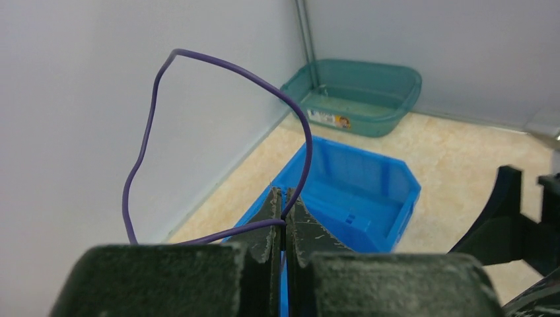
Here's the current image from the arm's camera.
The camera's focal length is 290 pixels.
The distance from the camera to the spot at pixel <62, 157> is 48.0 cm.
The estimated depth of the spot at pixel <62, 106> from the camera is 46.0 cm.
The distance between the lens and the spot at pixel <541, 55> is 58.7 cm.
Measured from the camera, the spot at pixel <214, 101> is 69.5 cm away.
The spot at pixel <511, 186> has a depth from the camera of 27.1 cm.
